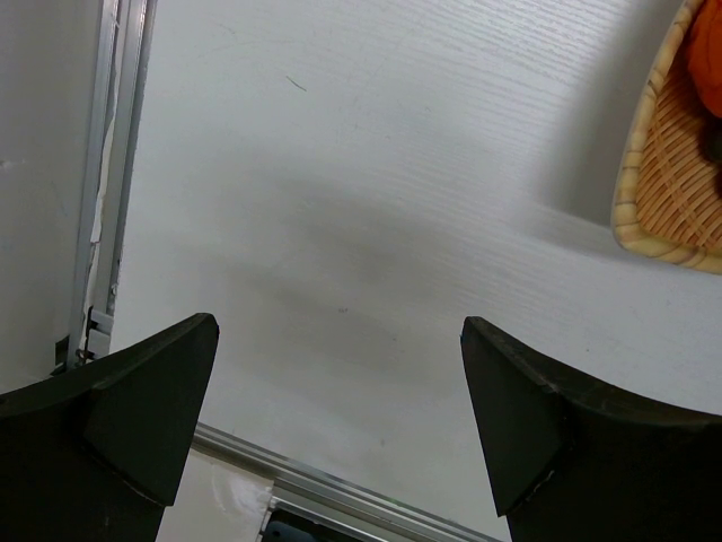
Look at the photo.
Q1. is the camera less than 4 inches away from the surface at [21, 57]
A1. No.

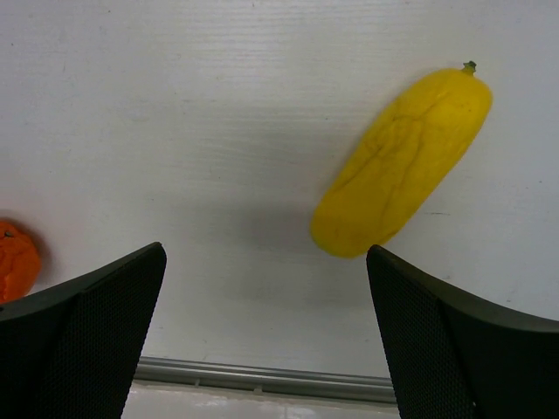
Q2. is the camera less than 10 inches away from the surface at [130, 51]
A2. Yes.

